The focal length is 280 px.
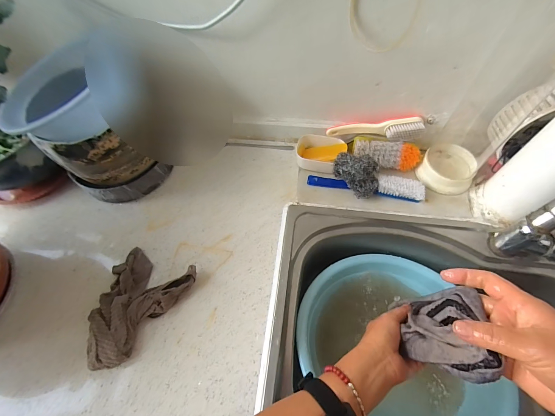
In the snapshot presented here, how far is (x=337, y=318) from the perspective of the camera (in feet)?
1.927

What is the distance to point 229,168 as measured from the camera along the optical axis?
0.637m

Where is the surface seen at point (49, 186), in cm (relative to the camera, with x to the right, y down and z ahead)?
(-50.9, -4.8, 61.3)

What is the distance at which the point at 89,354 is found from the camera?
1.390ft

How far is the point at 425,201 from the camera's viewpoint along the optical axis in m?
0.578

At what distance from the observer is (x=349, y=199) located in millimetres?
579

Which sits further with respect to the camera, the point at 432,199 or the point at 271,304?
the point at 432,199

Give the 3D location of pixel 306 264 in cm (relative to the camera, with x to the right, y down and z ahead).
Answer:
(5.5, 10.9, 54.0)

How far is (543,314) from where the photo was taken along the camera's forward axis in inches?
9.40

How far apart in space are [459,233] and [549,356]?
1.189 feet

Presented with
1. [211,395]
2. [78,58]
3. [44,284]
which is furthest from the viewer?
[78,58]

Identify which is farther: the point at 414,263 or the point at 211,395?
the point at 414,263

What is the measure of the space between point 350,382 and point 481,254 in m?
0.385

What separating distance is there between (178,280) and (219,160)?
0.293 m

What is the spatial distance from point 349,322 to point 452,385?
204 mm

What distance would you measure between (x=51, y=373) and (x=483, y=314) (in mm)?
611

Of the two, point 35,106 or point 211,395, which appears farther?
point 35,106

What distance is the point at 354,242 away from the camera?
1.904 ft

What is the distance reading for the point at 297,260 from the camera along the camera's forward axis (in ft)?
1.735

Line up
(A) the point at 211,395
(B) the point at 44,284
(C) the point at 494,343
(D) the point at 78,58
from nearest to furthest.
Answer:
(C) the point at 494,343, (A) the point at 211,395, (B) the point at 44,284, (D) the point at 78,58

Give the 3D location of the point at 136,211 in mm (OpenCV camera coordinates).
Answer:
(-299, 7, 586)

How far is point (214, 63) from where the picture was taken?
538mm

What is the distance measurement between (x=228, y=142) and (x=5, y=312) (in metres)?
0.529
